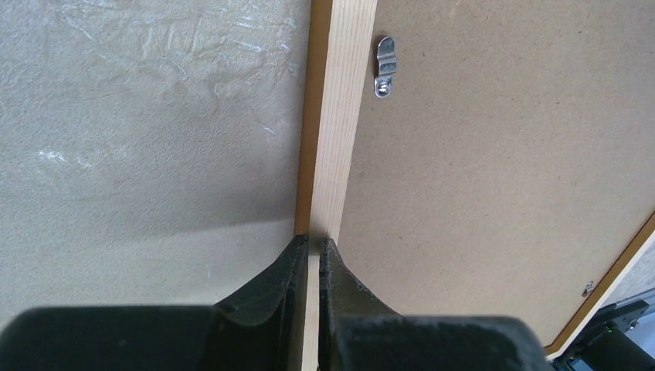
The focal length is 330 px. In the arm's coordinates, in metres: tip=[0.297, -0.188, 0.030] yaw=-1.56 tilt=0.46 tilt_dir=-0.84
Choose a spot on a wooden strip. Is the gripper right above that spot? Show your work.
Wooden strip: at (565, 340)
Spot straight below the gripper: (303, 220)
Offset right in the image ≈ 0.300 m
Offset up in the image ≈ -0.243 m
Image right, in the arm's axes = (cos(yaw), sin(yaw)) = (cos(-1.56), sin(-1.56)) = (0.011, -1.000)
Image up, in the arm's axes = (-sin(yaw), cos(yaw)) = (1.000, 0.011)
Move = offset right * image right + offset up * image up = 0.300 * (0.011, -1.000) + (-0.243) * (1.000, 0.011) = (-0.240, -0.303) m
Goal = tip + move = (0.297, -0.188) + (-0.240, -0.303) = (0.057, -0.491) m
Length of the move = sqrt((-0.240)^2 + (-0.303)^2) = 0.387 m
Lined up (within 0.02 m)? 0.387 >= 0.02, so no
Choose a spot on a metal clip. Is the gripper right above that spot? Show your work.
Metal clip: at (388, 61)
Spot straight below the gripper: (303, 220)
Offset right in the image ≈ 0.032 m
Offset up in the image ≈ 0.074 m
Image right, in the arm's axes = (cos(yaw), sin(yaw)) = (cos(-1.56), sin(-1.56)) = (0.011, -1.000)
Image up, in the arm's axes = (-sin(yaw), cos(yaw)) = (1.000, 0.011)
Move = offset right * image right + offset up * image up = 0.032 * (0.011, -1.000) + 0.074 * (1.000, 0.011) = (0.074, -0.031) m
Goal = tip + move = (0.297, -0.188) + (0.074, -0.031) = (0.371, -0.219) m
Length of the move = sqrt(0.074^2 + (-0.031)^2) = 0.080 m
Lined up (within 0.02 m)? 0.080 >= 0.02, so no
